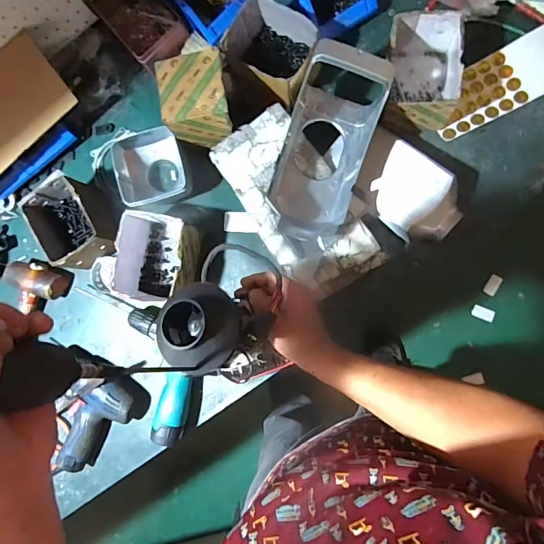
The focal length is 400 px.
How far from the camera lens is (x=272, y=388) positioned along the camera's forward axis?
1277 mm

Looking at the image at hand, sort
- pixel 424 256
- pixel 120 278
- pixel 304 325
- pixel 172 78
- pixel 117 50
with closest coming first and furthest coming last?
pixel 304 325
pixel 172 78
pixel 120 278
pixel 117 50
pixel 424 256

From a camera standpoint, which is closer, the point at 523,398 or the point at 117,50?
the point at 117,50

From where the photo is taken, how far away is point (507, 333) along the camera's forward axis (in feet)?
4.336

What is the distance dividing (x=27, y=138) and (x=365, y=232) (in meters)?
0.603

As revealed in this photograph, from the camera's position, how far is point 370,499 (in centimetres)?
26.9

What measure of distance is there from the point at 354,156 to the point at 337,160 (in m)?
0.027

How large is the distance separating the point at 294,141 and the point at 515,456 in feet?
1.641

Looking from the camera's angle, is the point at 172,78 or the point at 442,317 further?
the point at 442,317

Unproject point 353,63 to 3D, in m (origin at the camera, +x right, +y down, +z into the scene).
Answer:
(0.111, -0.284, 0.544)

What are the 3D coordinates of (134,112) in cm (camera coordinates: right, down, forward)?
(-26.3, -30.5, 76.1)

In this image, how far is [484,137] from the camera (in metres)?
0.660

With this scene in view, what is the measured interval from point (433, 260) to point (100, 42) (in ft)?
3.512

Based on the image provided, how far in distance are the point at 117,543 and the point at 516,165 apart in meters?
1.700

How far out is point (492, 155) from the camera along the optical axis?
0.658 m

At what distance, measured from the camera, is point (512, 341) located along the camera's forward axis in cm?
132.0

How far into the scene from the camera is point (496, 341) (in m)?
1.329

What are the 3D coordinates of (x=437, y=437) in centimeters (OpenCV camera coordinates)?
(15.8, 15.8, 38.0)

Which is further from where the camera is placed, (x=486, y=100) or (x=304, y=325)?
(x=486, y=100)

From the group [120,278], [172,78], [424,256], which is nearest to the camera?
[172,78]

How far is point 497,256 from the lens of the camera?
50.44 inches

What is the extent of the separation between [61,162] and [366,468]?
76.1 cm

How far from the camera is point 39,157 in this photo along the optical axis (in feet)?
2.457
